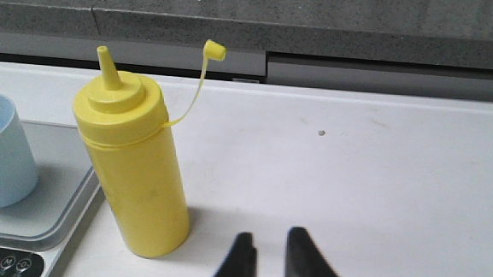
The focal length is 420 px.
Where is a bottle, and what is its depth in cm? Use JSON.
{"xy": [120, 111], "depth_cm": 27.7}
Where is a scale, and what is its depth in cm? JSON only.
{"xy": [38, 225], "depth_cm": 36.9}
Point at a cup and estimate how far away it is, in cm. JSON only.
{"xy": [18, 165], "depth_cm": 36.1}
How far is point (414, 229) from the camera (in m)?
0.412
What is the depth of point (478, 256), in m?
0.392
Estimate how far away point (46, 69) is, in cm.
59.8
